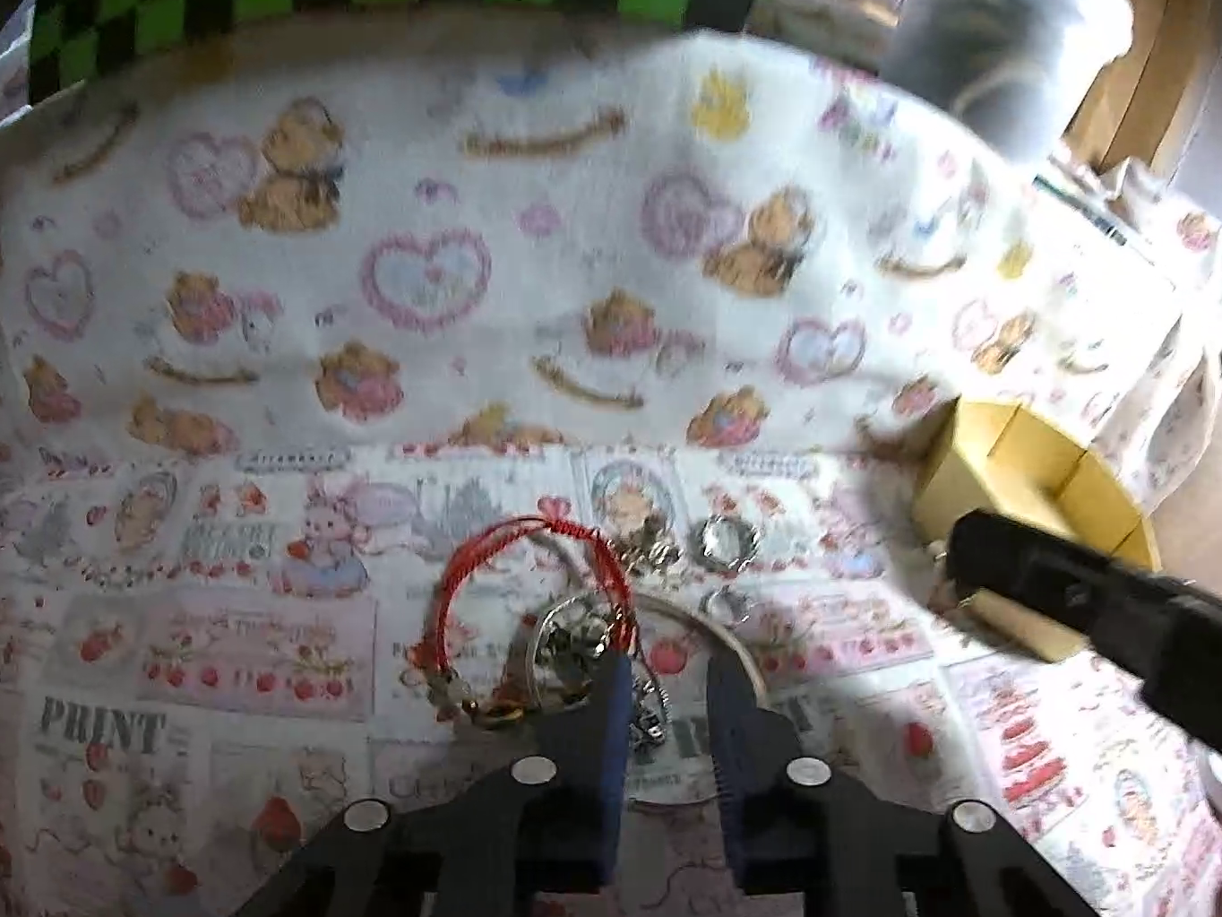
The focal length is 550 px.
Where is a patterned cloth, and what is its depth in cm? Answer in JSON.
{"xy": [273, 340], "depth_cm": 12.6}
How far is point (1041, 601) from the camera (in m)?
0.10
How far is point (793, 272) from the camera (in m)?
0.15
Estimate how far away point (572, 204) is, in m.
0.12
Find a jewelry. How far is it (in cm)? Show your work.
Position in the image: (727, 542)
Opposite edges: (696, 545), (759, 545)
Size in the image = 759 - 696 = 63 px
True size: about 2.2 cm
Distance from the camera = focal length * true size / size in the image = 550 * 2.2 / 63 = 19.2 cm
